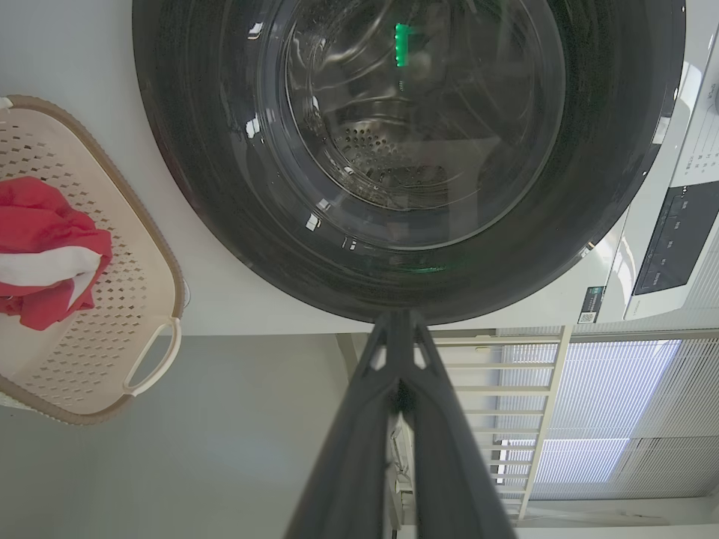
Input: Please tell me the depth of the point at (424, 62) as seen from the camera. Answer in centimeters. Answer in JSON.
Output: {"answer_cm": 39.1}
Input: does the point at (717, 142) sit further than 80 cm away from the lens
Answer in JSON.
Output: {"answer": false}
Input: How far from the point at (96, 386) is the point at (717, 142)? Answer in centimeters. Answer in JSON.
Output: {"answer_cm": 78.8}
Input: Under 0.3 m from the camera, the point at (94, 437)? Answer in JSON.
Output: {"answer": false}
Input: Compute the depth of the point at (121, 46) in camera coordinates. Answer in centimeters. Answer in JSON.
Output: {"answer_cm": 42.9}
